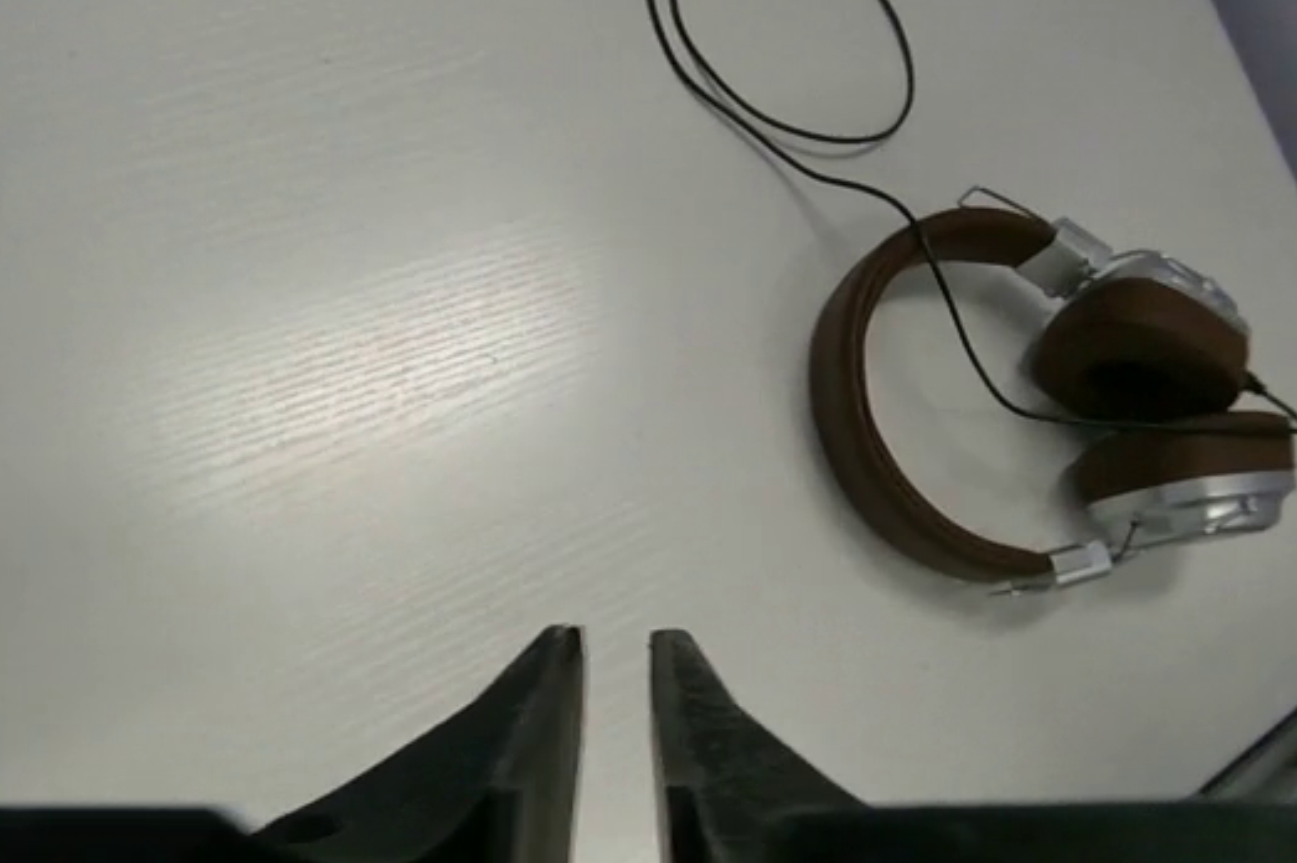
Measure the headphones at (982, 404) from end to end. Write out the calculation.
True size ≈ 17.2 cm
Opposite edges: (825, 450), (1249, 328)
Size in the image = √((1249 − 825)² + (450 − 328)²) = 441 px
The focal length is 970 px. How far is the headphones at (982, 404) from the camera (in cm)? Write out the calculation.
Distance = focal length × true size / size in the image = 970 × 17.2 / 441 = 37.8 cm
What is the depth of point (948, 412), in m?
0.405
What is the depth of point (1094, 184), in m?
0.458
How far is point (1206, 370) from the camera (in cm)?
37.2
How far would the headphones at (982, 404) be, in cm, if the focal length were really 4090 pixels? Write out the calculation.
Distance = focal length × true size / size in the image = 4090 × 17.2 / 441 = 159.5 cm
